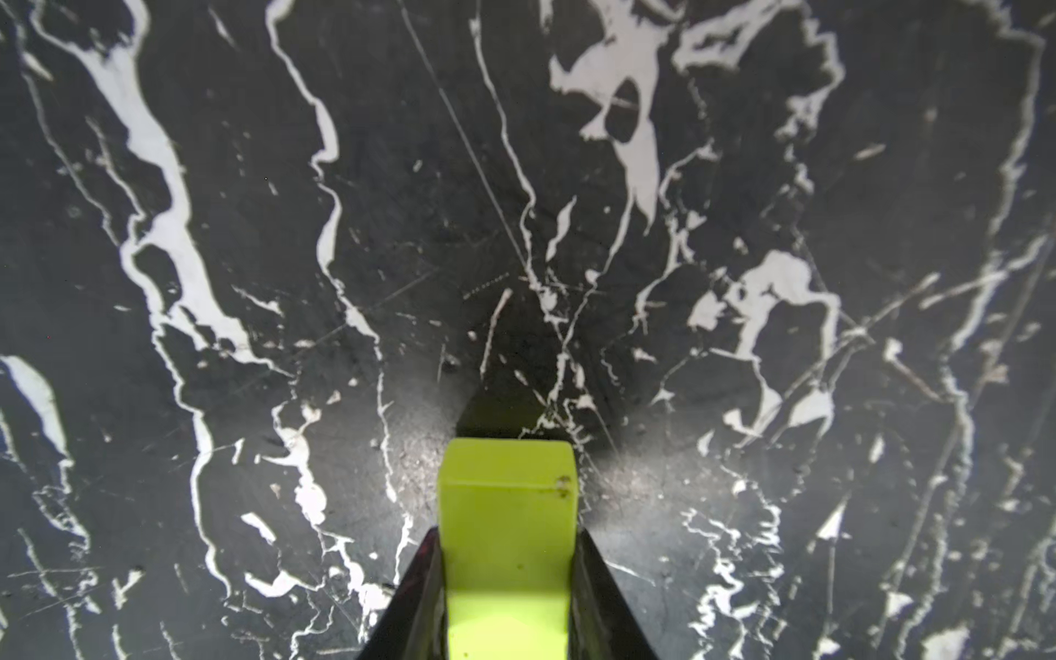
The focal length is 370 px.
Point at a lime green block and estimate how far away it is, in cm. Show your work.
Pixel: (507, 487)
Edge pixels: (441, 549), (573, 549)
Span in pixels = 573 - 441 = 132 px
Physical span ~ 2.7 cm
Depth = focal length * physical span / span in pixels = 370 * 2.7 / 132 = 7.6 cm
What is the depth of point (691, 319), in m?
0.080
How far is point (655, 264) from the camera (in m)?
0.077
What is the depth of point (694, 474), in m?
0.090
